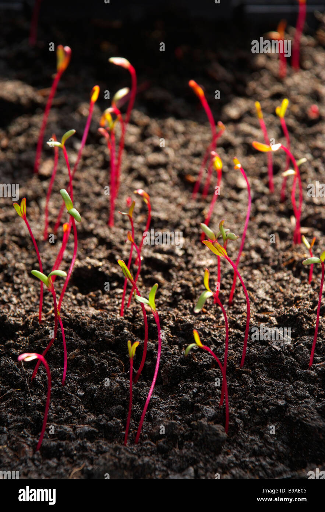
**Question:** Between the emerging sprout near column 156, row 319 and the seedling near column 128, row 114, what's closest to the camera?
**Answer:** Going with the emerging sprout.

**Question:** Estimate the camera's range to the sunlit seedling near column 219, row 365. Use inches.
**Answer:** Close to 6.4 in.

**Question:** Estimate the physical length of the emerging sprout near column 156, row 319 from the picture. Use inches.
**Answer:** Looks like 1.7 in.

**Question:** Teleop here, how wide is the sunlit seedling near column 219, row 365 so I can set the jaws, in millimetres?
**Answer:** About 10 mm.

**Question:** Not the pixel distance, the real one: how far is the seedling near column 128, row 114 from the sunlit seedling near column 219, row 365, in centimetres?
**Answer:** About 11.7 cm.

